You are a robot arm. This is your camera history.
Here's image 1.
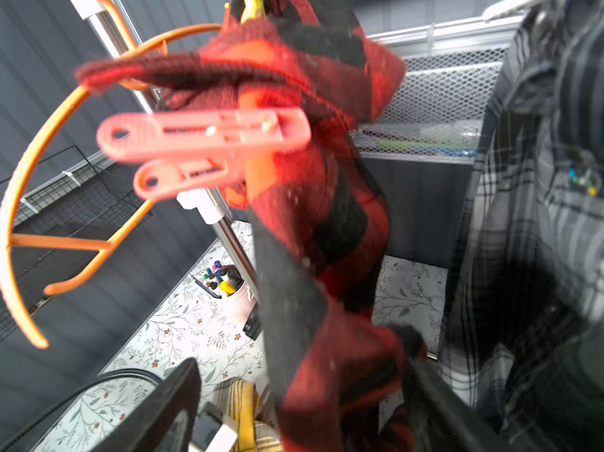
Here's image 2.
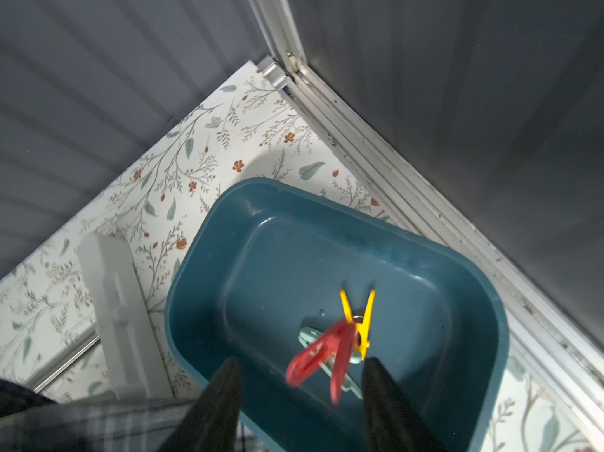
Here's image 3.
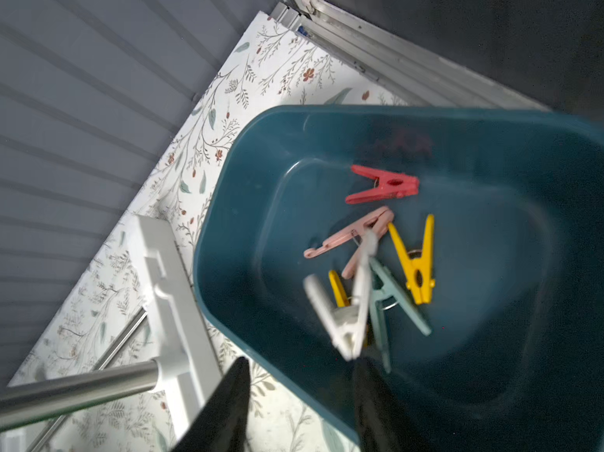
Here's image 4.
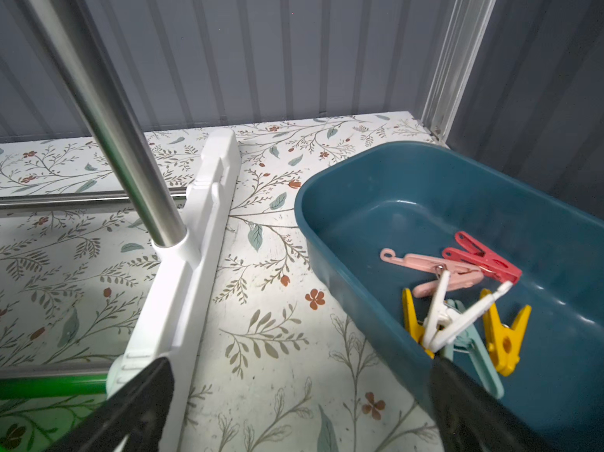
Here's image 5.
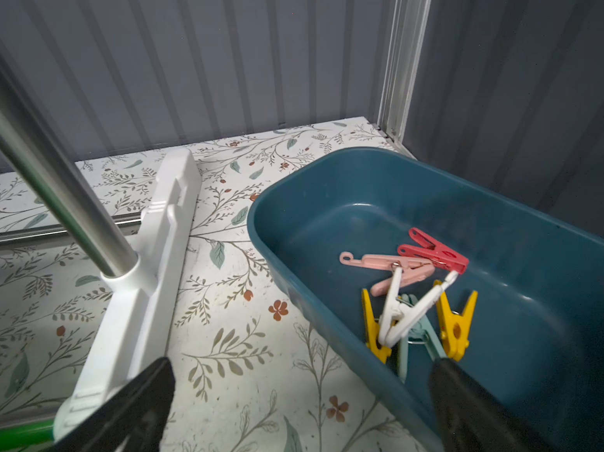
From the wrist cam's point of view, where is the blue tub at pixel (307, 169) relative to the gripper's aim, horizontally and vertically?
0.0 inches left, 0.9 inches up
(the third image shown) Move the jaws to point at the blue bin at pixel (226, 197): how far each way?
2.8 inches left, 0.2 inches up
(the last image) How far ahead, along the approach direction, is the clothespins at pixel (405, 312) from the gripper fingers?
~2.9 inches
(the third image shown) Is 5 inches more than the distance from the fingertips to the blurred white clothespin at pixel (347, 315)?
yep
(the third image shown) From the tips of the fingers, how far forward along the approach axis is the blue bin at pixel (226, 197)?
~6.0 inches
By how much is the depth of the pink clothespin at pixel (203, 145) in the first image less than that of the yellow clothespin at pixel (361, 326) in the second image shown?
6.1 inches
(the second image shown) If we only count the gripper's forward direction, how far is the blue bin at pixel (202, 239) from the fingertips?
~5.9 inches
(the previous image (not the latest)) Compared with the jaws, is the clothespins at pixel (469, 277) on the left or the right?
right
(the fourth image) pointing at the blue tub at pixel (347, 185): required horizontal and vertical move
1.4 inches right, 0.4 inches up
